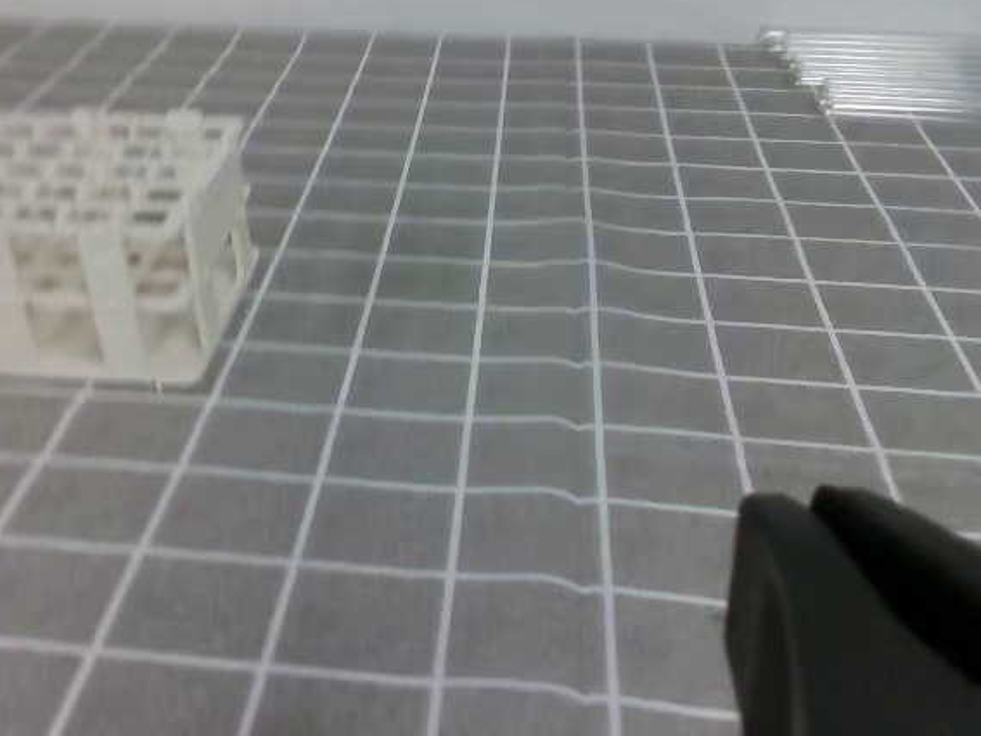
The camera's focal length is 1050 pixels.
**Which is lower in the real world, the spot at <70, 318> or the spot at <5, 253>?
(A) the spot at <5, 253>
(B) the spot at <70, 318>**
B

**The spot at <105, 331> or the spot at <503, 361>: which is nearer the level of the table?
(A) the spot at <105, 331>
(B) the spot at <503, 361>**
B

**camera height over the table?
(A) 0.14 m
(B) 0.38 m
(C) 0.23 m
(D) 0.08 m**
C

